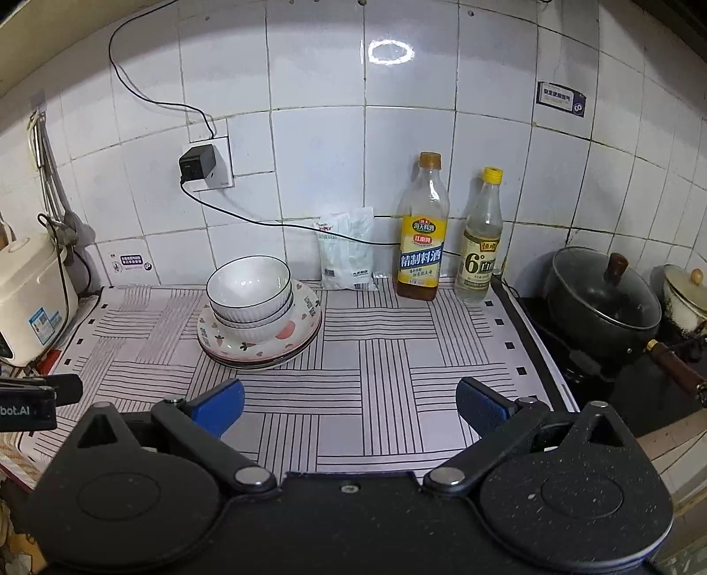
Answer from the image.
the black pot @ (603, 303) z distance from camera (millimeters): 514
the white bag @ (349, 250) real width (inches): 3
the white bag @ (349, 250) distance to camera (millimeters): 557
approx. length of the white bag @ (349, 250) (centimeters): 14
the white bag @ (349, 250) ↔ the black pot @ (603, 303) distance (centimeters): 52
